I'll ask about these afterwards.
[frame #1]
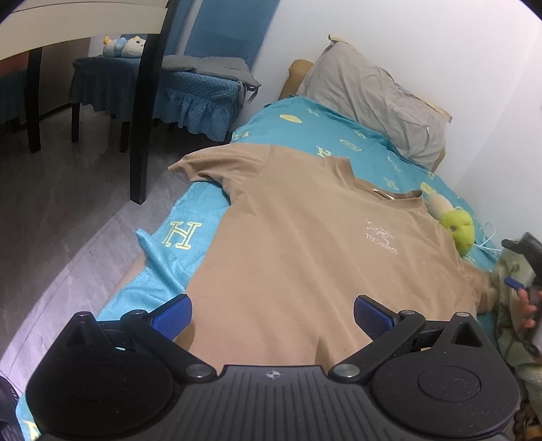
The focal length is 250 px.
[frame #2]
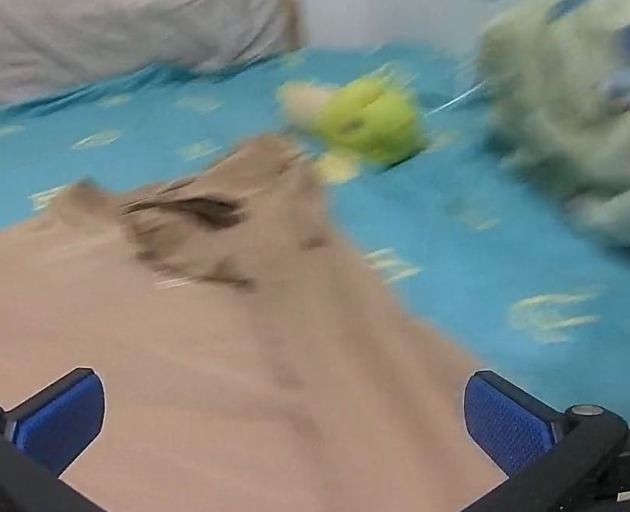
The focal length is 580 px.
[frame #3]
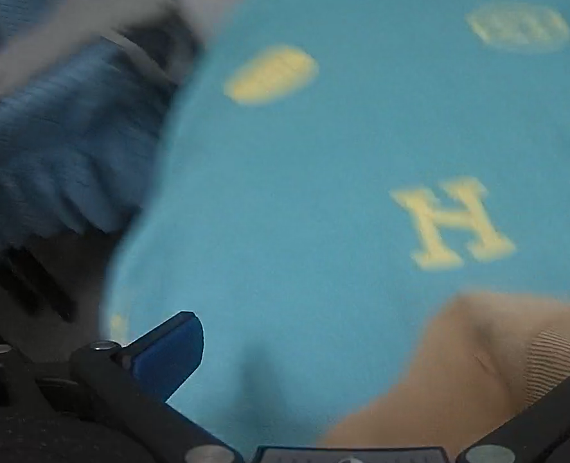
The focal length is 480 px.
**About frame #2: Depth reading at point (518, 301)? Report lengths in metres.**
0.410 metres

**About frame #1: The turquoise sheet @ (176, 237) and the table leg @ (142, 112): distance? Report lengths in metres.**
0.543 metres

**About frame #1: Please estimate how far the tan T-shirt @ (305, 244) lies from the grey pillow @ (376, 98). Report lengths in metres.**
0.852 metres

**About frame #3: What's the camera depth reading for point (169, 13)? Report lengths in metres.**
0.566 metres

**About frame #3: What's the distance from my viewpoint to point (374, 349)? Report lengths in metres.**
0.137 metres

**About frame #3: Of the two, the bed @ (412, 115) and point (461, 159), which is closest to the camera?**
Point (461, 159)

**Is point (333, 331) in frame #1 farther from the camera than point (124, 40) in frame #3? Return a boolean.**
False

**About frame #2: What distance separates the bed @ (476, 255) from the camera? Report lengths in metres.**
0.470 metres

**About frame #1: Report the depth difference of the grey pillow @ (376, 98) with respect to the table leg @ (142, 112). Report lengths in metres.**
0.250 metres

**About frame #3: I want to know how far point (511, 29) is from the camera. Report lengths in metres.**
0.234 metres

